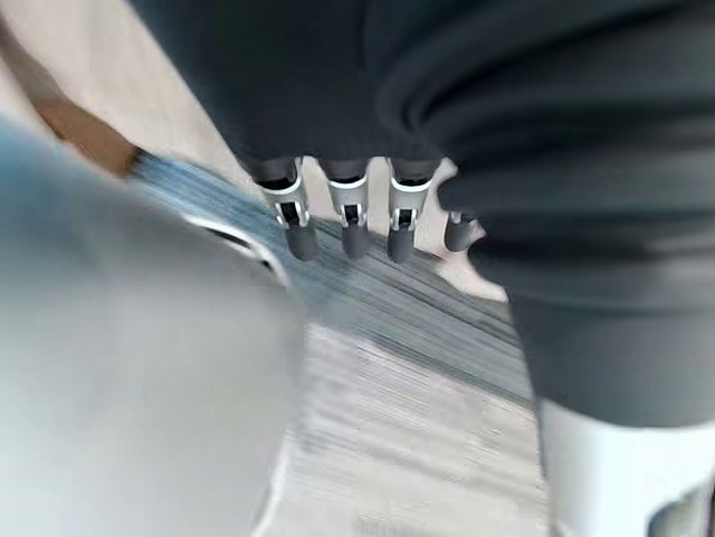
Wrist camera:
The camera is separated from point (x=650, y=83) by 1.6in.
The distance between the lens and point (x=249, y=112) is 3.1in.
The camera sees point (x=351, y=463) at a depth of 26.2in.
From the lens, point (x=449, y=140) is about 2.5in away.
